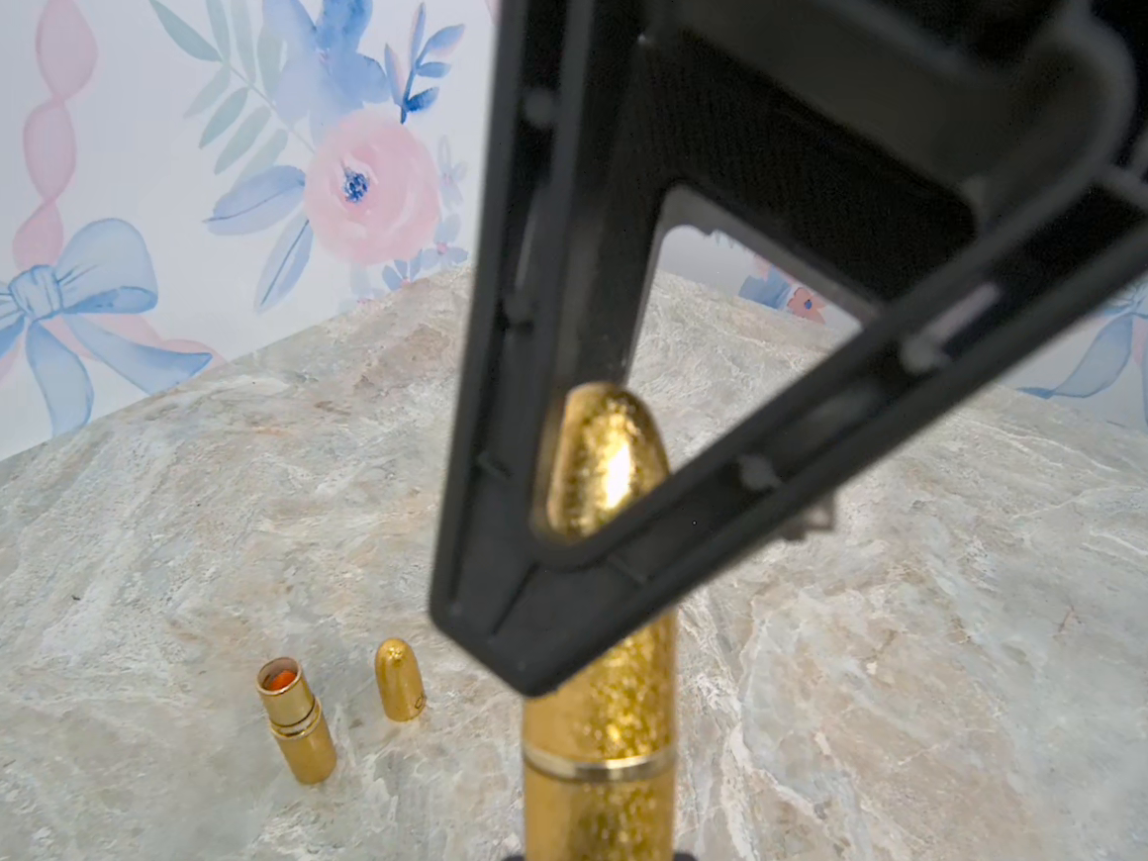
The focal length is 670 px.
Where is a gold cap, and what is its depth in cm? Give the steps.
Position in the image: (399, 676)
Opposite edges: (388, 639), (409, 720)
Size in pixels = √((409 - 388)² + (720 - 639)²) = 84 px
Physical size ≈ 3.9 cm
Distance from the camera = focal length × physical size / size in pixels = 670 × 3.9 / 84 = 31.1 cm
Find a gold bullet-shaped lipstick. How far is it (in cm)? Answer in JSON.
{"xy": [293, 709], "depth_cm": 25.5}
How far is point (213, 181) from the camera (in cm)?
48.9
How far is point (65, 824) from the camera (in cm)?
26.7
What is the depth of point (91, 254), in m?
0.447
